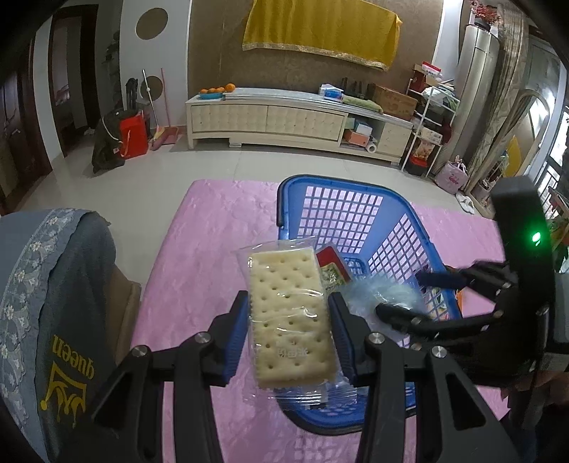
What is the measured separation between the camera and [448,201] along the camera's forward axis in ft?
4.931

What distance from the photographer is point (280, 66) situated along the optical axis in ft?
4.356

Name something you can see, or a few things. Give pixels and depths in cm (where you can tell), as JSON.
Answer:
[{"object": "blue basket", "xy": [338, 214], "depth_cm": 30.5}, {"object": "pink cloth", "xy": [199, 267], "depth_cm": 30.8}, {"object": "cream cabinet", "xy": [285, 121], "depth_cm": 138.0}, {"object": "clear-wrapped cracker pack", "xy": [288, 313]}]

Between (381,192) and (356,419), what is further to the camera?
(381,192)

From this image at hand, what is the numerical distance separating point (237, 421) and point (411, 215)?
1.085 feet

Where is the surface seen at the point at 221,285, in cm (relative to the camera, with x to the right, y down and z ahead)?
(-9.5, 6.5, 29.4)

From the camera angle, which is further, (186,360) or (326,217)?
(326,217)

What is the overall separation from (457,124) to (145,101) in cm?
267.7

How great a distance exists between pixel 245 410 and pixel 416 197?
168.0 centimetres

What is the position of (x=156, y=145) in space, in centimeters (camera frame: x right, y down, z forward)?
(-108.3, -77.2, 143.1)

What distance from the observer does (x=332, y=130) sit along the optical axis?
1452 mm

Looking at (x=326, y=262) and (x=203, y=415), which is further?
(x=326, y=262)

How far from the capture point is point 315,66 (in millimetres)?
1333

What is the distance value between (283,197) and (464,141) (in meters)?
2.139

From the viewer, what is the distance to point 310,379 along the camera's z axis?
8.9 centimetres

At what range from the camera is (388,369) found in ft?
0.185

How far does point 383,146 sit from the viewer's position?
155.4 centimetres

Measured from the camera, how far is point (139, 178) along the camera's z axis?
3.820 ft
